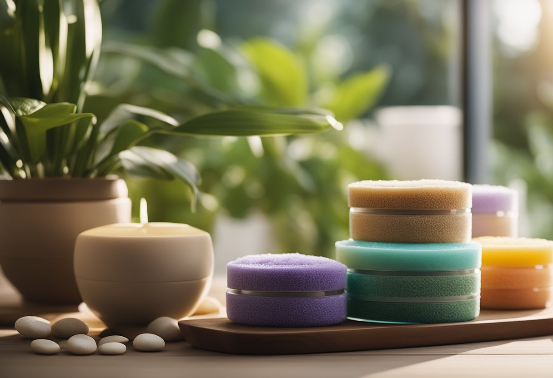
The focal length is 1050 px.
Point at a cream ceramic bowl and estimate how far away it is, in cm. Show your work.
Pixel: (143, 271)
Opposite edges: (76, 276), (213, 266)
Size in the image = sqrt((213 - 76)**2 + (276 - 266)**2) = 137 px
Actual size ~ 9.5 cm
Distance = focal length * actual size / size in the image = 1050 * 9.5 / 137 = 72.8 cm
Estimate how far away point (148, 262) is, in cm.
71.4
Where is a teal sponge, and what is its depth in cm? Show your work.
Pixel: (409, 255)
Opposite edges: (337, 254), (480, 257)
Size in the image = sqrt((480 - 337)**2 + (257 - 254)**2) = 143 px
Actual size ~ 9.7 cm
Distance = focal length * actual size / size in the image = 1050 * 9.7 / 143 = 71.2 cm
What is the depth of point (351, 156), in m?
1.298
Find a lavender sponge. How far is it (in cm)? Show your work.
Pixel: (286, 290)
Opposite edges: (227, 289), (344, 291)
Size in the image = sqrt((344 - 227)**2 + (291 - 289)**2) = 117 px
Actual size ~ 7.7 cm
Distance = focal length * actual size / size in the image = 1050 * 7.7 / 117 = 69.1 cm
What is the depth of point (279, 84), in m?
1.239
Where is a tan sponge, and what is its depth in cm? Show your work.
Pixel: (416, 214)
Opposite edges: (350, 211), (469, 211)
Size in the image = 469 - 350 = 119 px
Actual size ~ 8.1 cm
Distance = focal length * actual size / size in the image = 1050 * 8.1 / 119 = 71.5 cm
